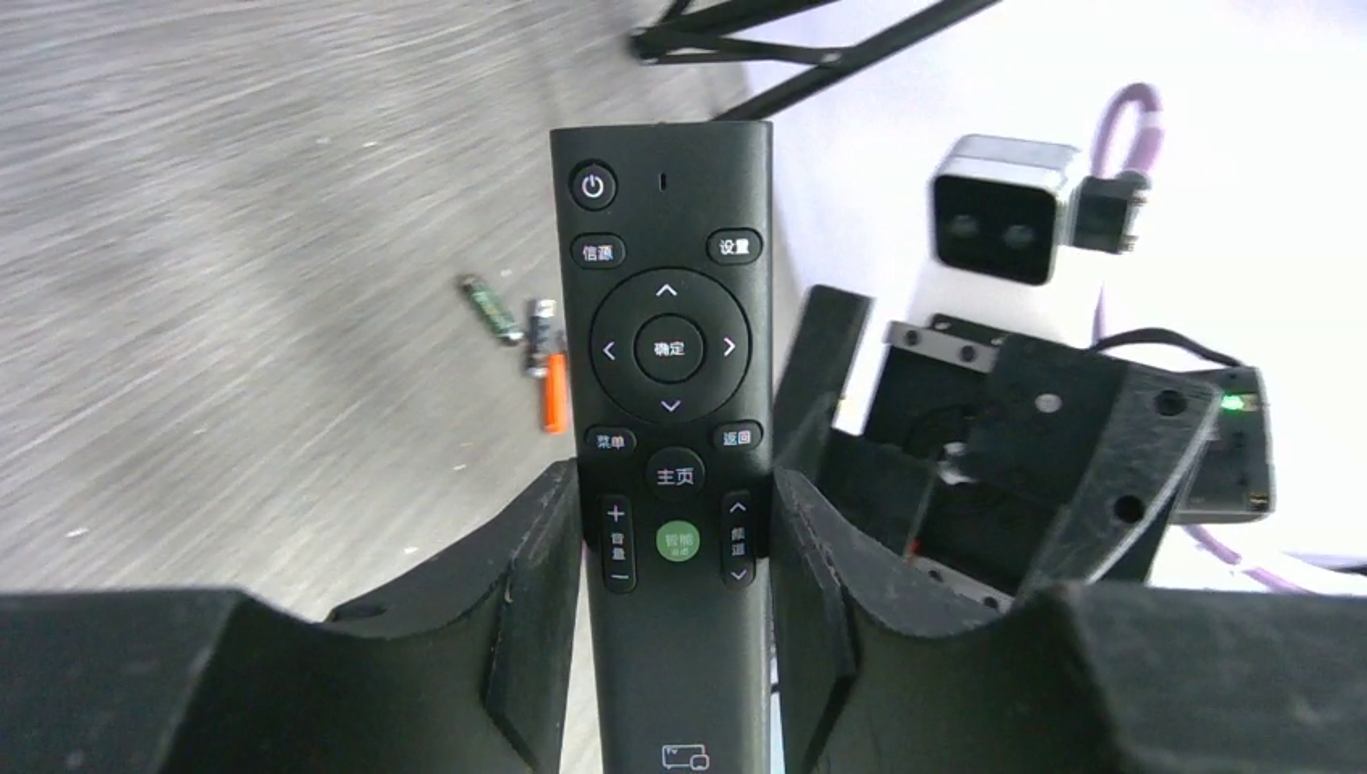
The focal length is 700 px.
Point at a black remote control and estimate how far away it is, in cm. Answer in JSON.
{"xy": [661, 186], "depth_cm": 11.9}
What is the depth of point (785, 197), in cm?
70.2
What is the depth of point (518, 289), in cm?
36.9
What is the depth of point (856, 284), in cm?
72.7
